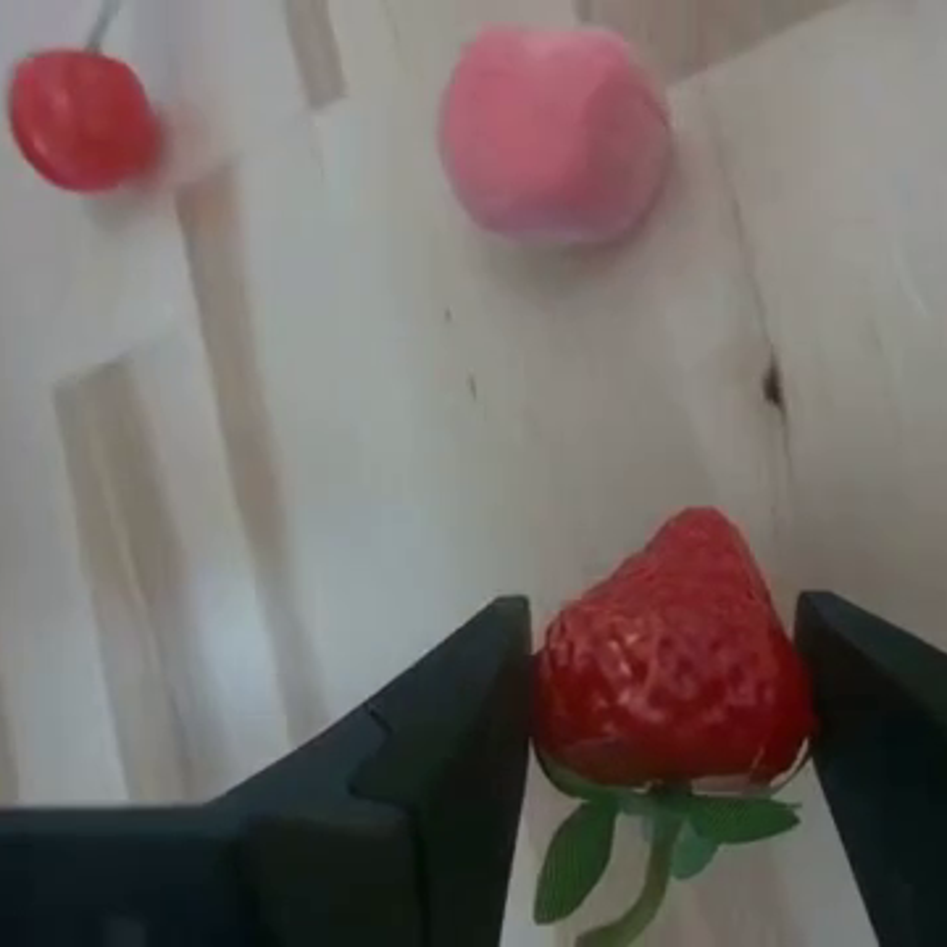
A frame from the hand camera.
Tell me the width of the red strawberry in the real world. (Unit: centimetres) Leave out the unit.

2.7

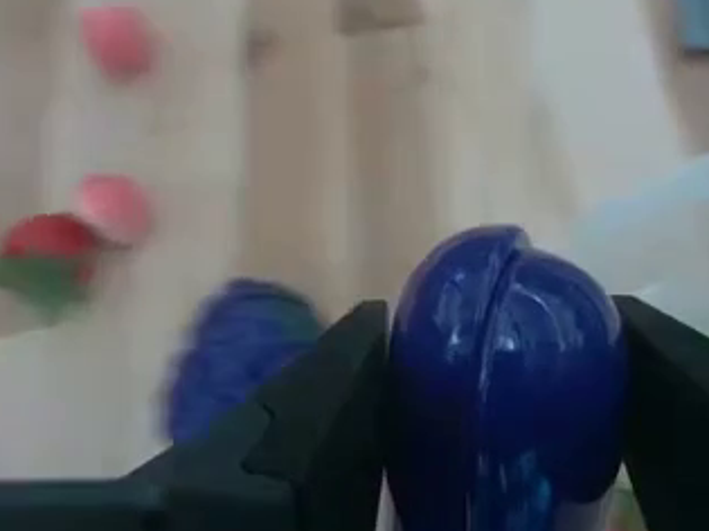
Tell me the width of the strawberry near (37, 264) in the real world. (Unit: centimetres) Leave out the unit.

3.6

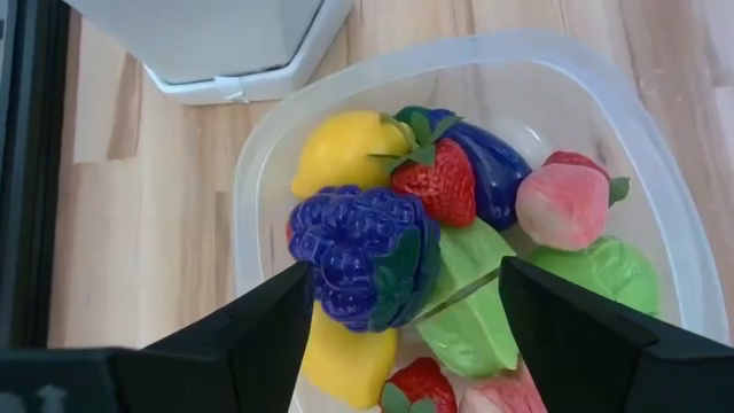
Tell me the width of the produce near (365, 233) in the real world. (Unit: centimetres) Leave out the unit.

4.7

